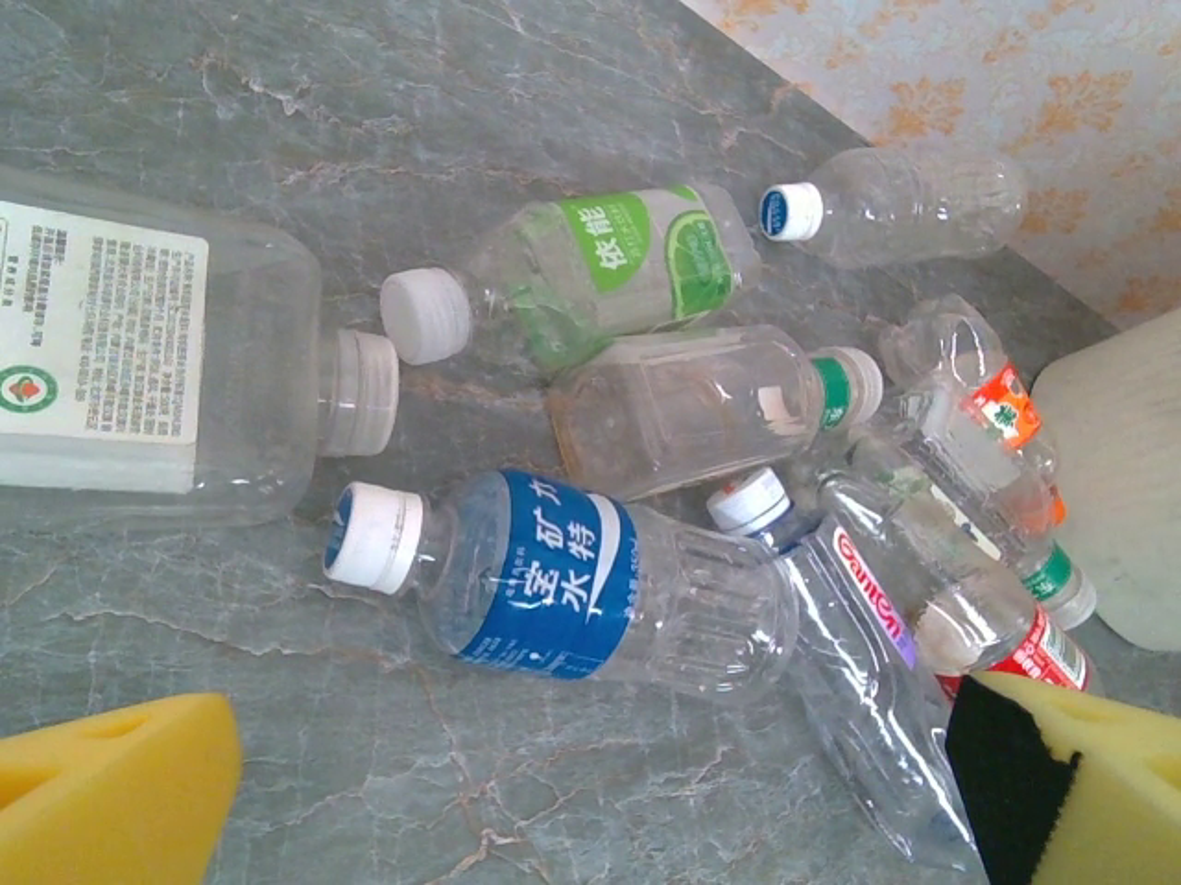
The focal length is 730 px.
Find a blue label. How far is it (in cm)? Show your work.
Pixel: (560, 616)
Edges: (536, 672), (580, 491)
Apparent span = sqrt((580 - 536)**2 + (672 - 491)**2) = 186 px
Physical span ~ 5.7 cm
Distance from the camera = focal length * physical span / apparent span = 730 * 5.7 / 186 = 22.4 cm
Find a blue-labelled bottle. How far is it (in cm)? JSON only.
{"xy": [539, 576], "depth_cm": 21.0}
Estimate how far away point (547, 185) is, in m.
0.340
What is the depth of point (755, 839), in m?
0.295
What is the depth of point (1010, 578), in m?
0.349
